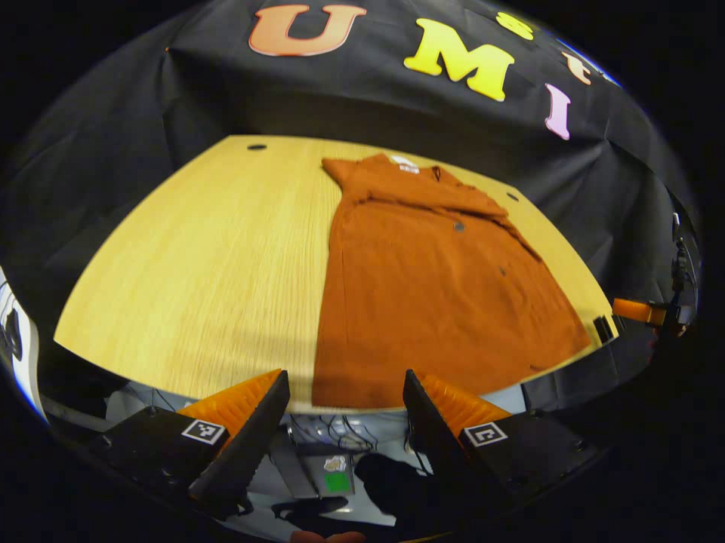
Query: Checking: how far is the point at [427, 253] from my camera right now?
[A] 10.5 cm [B] 32.3 cm [C] 56.6 cm [D] 18.4 cm
Result: [B]
Query: Tell me the distance from the viewpoint to the worktop at [196, 249].
[A] 12.4 cm [B] 24.6 cm [C] 48.7 cm [D] 96.4 cm
Result: [B]
Query: What is the depth value of the point at [299, 381]?
[A] 17.6 cm [B] 8.0 cm
Result: [A]
Query: Compute the depth of the point at [436, 286] in camera coordinates.
[A] 28.1 cm [B] 13.1 cm
Result: [A]
